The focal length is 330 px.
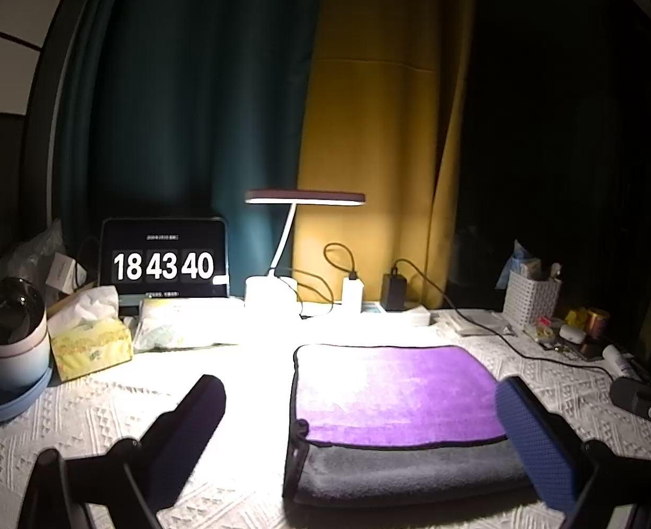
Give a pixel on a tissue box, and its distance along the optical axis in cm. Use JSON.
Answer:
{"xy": [91, 342], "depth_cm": 33.8}

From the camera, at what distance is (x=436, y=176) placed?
58.6 cm

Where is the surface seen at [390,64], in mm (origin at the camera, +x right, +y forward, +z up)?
(109, 503, 368)

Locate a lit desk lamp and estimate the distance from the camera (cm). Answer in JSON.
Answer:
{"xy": [302, 199], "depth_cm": 39.6}

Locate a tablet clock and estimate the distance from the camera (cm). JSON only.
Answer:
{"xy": [165, 262], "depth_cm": 54.1}

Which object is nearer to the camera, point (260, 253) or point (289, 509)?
point (289, 509)

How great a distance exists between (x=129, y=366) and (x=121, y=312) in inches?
5.72

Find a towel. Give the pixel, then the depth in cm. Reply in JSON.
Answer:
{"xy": [397, 399], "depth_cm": 37.5}

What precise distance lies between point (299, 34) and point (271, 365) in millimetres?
601

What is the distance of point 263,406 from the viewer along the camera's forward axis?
35.1cm

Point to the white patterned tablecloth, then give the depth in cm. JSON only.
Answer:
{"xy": [95, 421], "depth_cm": 26.4}

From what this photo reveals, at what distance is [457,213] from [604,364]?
0.453 metres

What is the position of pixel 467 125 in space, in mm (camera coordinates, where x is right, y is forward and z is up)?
(296, 605, 305)

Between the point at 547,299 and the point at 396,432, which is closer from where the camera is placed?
the point at 396,432

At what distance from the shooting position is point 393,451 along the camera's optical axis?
0.921 ft

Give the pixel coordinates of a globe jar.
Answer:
(9, 334)

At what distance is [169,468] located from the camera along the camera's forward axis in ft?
0.216

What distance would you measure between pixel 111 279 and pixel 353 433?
0.477m

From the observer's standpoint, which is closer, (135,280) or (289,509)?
(289,509)

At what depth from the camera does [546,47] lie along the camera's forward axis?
0.574 metres

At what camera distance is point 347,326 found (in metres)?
0.590

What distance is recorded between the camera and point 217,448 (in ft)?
0.903

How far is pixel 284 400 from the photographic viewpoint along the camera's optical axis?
1.201ft
